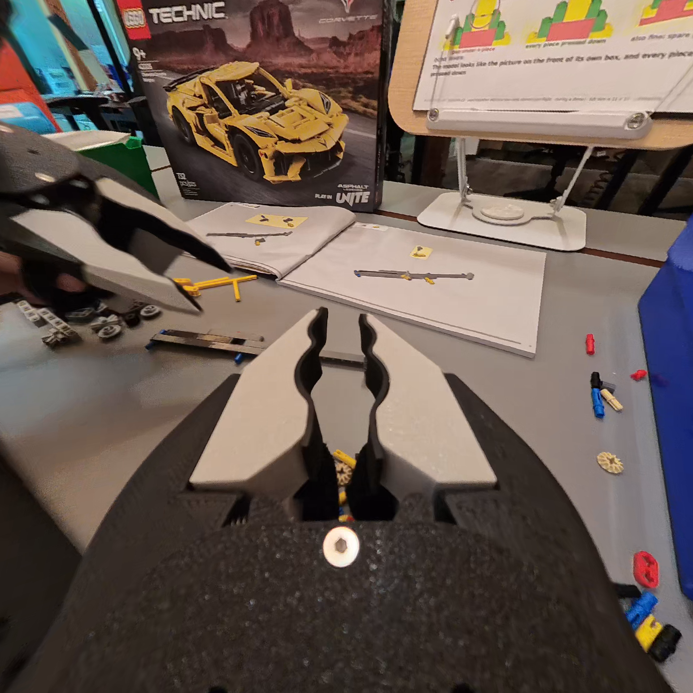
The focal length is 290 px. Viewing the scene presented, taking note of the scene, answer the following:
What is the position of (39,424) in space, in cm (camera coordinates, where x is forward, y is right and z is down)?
(21.3, -22.4, 5.7)

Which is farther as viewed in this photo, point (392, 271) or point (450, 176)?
point (450, 176)

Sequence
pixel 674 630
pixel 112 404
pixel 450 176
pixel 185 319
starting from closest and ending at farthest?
pixel 674 630 → pixel 112 404 → pixel 185 319 → pixel 450 176

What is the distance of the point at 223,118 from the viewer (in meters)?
0.45

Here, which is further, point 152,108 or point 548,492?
point 152,108

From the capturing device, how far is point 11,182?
6.47 inches

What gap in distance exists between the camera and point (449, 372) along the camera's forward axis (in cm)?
23.7

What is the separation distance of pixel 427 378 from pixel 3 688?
0.19m

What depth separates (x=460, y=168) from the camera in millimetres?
427

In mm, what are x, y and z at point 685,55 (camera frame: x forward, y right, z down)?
(249, 290, -249)

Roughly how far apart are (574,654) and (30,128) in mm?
1464

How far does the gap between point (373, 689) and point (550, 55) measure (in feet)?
1.52

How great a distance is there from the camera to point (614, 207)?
2.01 m

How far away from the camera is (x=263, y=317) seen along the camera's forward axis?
29.6 cm

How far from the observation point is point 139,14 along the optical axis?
0.40m

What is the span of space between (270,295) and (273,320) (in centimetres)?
4.5

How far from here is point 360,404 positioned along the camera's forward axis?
21.7 cm

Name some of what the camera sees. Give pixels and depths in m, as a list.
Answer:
- open instruction booklet [431, 285]: 0.322 m
